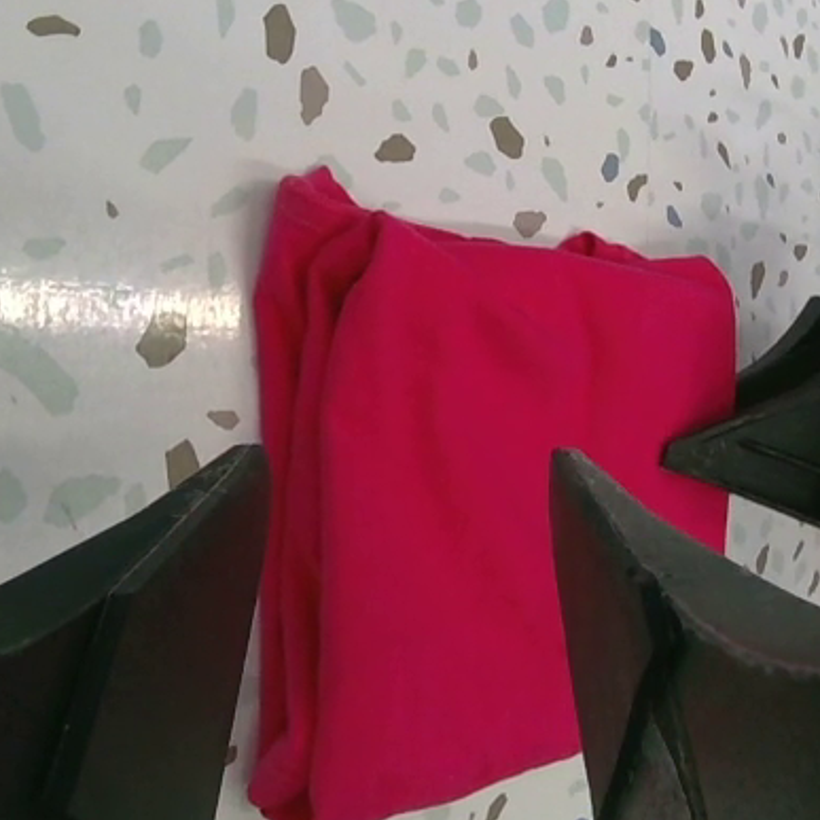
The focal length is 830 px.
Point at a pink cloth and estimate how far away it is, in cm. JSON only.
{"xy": [431, 359], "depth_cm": 28.6}
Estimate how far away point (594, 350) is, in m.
0.35
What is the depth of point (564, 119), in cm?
38.3
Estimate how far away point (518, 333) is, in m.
0.31
